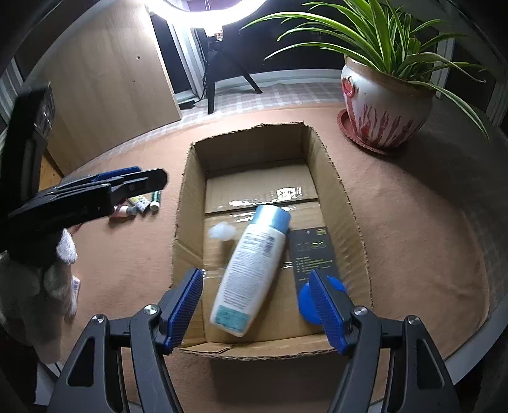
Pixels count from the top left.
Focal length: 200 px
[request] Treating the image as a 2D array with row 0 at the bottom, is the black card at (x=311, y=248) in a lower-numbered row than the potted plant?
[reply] yes
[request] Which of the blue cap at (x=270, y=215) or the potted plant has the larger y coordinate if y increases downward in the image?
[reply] the blue cap
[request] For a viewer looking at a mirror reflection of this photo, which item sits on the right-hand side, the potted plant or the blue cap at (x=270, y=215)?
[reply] the blue cap
